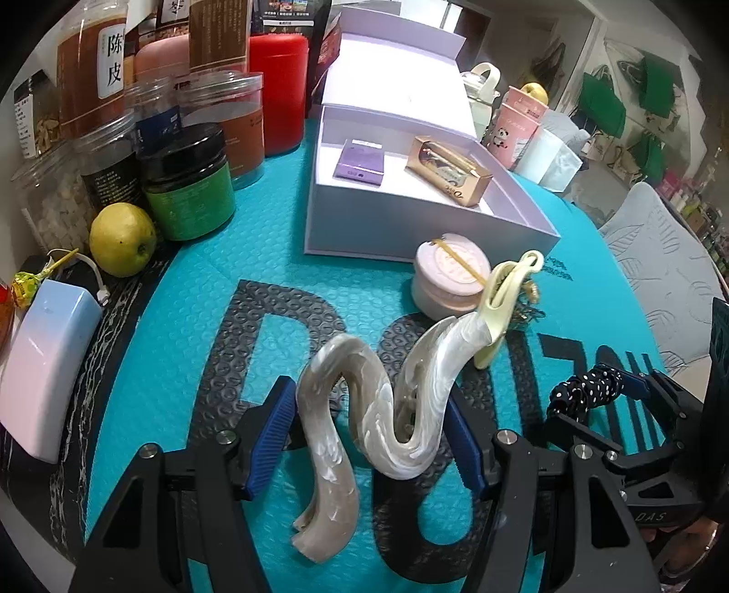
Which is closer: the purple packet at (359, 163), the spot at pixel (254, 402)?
the spot at pixel (254, 402)
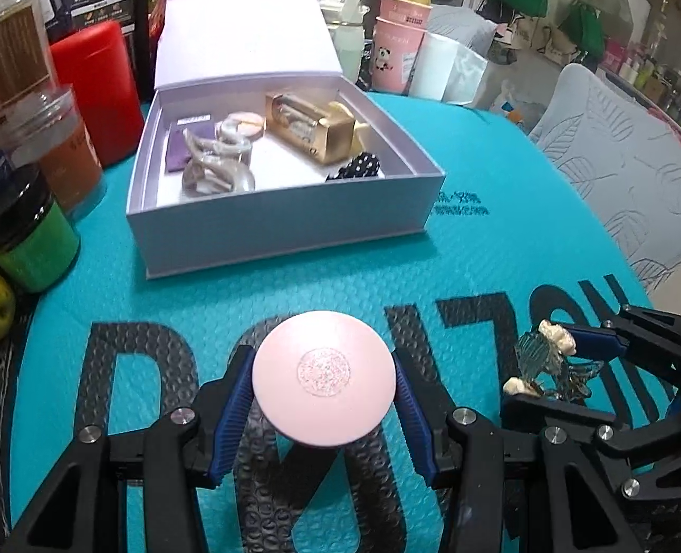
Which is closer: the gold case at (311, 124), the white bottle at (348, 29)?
the gold case
